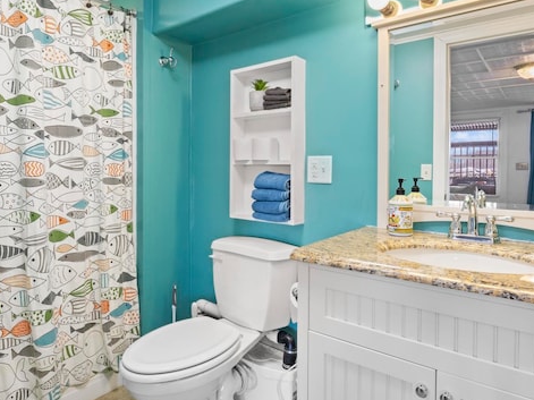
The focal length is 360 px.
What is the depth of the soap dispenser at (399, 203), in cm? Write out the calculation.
Edge pixels: (399, 178), (399, 236)
Real size ≈ 22.8 cm
Size in pixels = 236 − 178 = 58 px
Depth = focal length × real size ÷ size in pixels = 360 × 22.8 ÷ 58 = 141.5 cm
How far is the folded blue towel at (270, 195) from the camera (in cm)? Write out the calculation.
Edge pixels: (251, 194), (290, 196)
Real size ≈ 19.2 cm
Size in pixels = √((290 − 251)² + (196 − 194)²) = 39 px
Depth = focal length × real size ÷ size in pixels = 360 × 19.2 ÷ 39 = 177.2 cm
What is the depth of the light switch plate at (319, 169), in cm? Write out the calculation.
Edge pixels: (319, 155), (319, 184)
Real size ≈ 14.1 cm
Size in pixels = 184 − 155 = 29 px
Depth = focal length × real size ÷ size in pixels = 360 × 14.1 ÷ 29 = 175.0 cm
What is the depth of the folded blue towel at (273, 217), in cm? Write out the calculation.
Edge pixels: (252, 216), (289, 218)
Real size ≈ 18.4 cm
Size in pixels = √((289 − 252)² + (218 − 216)²) = 37 px
Depth = focal length × real size ÷ size in pixels = 360 × 18.4 ÷ 37 = 179.0 cm
